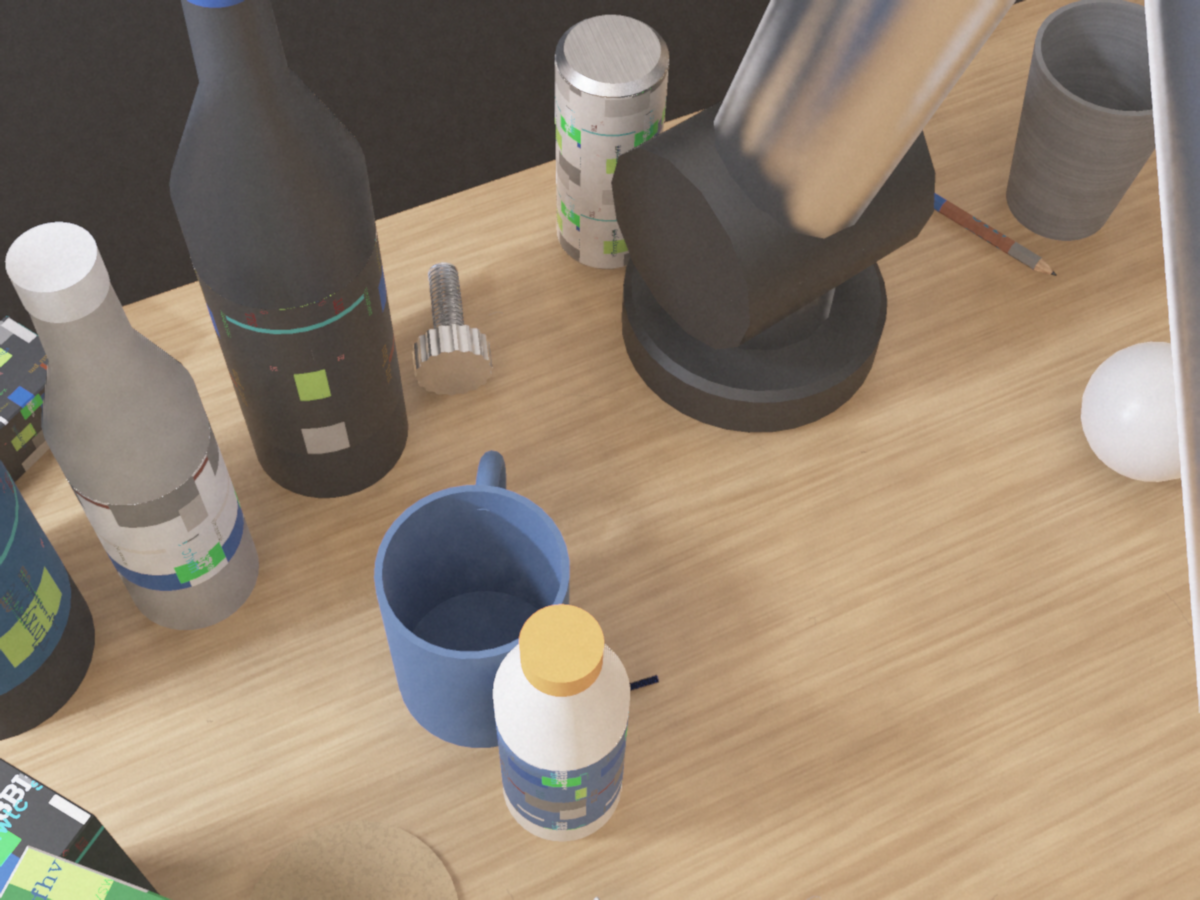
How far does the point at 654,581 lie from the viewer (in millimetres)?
711

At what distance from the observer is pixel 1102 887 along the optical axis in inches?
25.15

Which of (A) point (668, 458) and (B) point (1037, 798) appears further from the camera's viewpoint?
(A) point (668, 458)

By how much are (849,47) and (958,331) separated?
287 millimetres

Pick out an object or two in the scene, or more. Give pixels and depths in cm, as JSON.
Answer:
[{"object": "mug", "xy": [465, 597], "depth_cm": 70.0}, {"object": "ball", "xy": [1134, 413], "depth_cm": 69.9}]

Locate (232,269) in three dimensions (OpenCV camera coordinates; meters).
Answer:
(-0.141, -0.069, 0.585)

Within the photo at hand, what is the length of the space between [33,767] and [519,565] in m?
0.227

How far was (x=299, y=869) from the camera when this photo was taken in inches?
24.90

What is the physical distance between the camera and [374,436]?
705 millimetres

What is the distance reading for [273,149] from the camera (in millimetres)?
551

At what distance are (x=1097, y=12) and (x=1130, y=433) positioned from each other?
226 millimetres

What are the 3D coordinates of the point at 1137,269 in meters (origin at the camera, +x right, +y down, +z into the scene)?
(0.288, -0.097, 0.814)

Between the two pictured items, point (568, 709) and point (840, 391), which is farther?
point (840, 391)

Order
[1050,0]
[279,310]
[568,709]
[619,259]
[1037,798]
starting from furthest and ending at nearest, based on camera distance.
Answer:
[1050,0], [619,259], [1037,798], [279,310], [568,709]

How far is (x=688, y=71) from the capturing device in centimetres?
134.3

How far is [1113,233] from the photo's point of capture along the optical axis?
827mm

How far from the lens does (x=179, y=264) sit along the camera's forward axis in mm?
1254

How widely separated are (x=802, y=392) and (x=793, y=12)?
223mm
